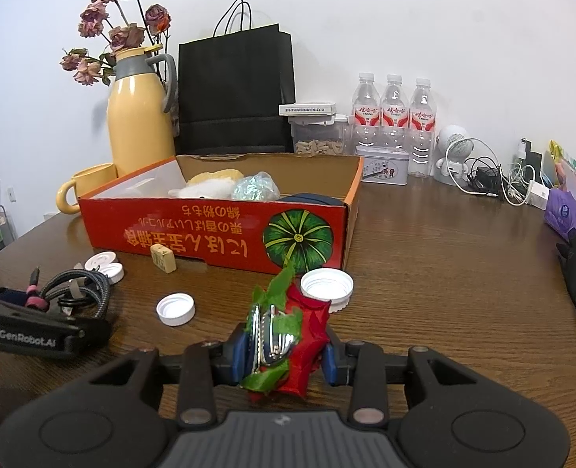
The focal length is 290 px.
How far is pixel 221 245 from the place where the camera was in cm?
26.5

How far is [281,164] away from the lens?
1.476ft

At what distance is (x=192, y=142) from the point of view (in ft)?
2.08

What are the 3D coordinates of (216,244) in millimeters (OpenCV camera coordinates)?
(-65, 9, 266)

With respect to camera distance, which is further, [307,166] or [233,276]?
[307,166]

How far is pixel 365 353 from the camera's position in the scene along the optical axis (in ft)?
0.28

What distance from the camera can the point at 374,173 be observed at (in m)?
0.54

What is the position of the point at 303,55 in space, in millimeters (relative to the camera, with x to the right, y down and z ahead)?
(38, -421, 597)

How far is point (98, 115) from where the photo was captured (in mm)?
778

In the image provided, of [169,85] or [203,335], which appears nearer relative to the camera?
[203,335]

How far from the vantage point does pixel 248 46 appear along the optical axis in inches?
20.29

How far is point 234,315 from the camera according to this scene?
0.22m

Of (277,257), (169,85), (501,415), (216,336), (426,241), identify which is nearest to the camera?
(501,415)

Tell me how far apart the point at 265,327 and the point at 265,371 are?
0.064ft

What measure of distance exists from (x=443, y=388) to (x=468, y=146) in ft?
2.07

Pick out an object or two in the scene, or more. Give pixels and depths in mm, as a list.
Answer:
- red cardboard box (220, 228): 256 mm

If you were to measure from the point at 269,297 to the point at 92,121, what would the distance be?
1024mm

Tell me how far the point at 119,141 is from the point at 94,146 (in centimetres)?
48.4
